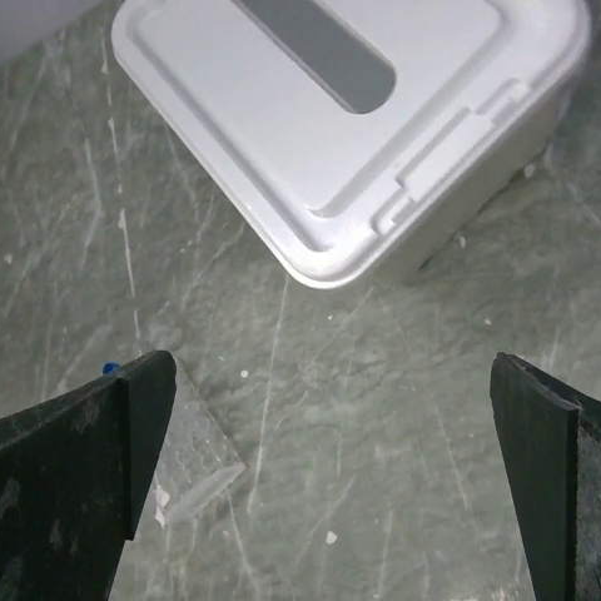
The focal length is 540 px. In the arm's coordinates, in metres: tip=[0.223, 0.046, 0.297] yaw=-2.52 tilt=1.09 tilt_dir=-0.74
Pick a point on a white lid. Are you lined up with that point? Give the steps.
White lid: pixel (263, 74)
Going straight down, the gripper lands at: (490, 384)
Offset right in the image: about -0.107 m
Offset up in the image: about 0.190 m
Image right, in the arm's axes = (cos(yaw), sin(yaw)) = (cos(-2.52), sin(-2.52)) = (-0.813, -0.582)
Image up, in the arm's axes = (-sin(yaw), cos(yaw)) = (0.582, -0.813)
Move = offset right * image right + offset up * image up = -0.107 * (-0.813, -0.582) + 0.190 * (0.582, -0.813) = (0.198, -0.092) m
Goal = tip + move = (0.223, 0.046) + (0.198, -0.092) = (0.421, -0.046) m
Length of the move = sqrt(0.198^2 + (-0.092)^2) = 0.218 m
Lined up (within 0.02 m)? 0.218 >= 0.02, so no
